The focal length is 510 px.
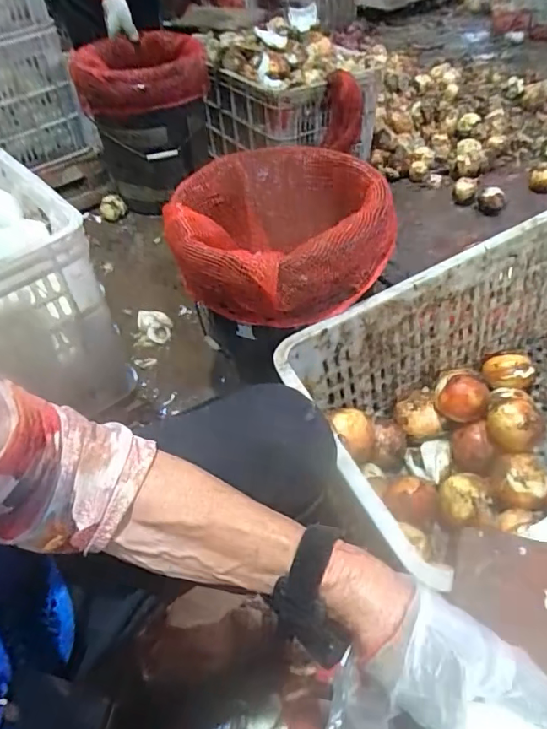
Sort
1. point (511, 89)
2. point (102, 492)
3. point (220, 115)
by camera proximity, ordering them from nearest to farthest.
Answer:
1. point (102, 492)
2. point (220, 115)
3. point (511, 89)

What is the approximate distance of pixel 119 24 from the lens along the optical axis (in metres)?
1.335

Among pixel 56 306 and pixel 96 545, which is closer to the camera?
pixel 96 545

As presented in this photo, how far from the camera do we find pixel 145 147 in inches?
51.17

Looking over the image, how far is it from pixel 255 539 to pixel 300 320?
411 millimetres

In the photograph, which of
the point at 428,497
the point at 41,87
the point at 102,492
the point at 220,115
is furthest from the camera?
the point at 220,115

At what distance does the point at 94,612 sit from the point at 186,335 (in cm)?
74.9

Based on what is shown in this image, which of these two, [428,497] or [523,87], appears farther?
[523,87]

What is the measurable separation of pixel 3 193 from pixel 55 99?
0.724 metres

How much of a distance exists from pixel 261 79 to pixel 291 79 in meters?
0.076

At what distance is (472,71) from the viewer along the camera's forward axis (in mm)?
1972

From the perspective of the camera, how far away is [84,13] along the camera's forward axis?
4.450ft

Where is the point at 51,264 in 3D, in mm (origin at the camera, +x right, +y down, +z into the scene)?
(-257, -116, 594)

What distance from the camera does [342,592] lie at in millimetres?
305

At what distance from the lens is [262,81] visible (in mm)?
1293

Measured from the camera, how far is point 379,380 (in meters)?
0.792

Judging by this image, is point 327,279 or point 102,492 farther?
point 327,279

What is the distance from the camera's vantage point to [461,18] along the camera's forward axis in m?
2.307

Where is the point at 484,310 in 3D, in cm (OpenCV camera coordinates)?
(33.1, -8.4, 80.5)

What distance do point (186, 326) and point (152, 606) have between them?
0.762 meters

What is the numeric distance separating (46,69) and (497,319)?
1.186 metres

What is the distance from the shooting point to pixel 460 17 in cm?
231.5

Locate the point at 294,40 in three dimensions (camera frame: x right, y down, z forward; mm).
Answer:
(53, -837, 1326)
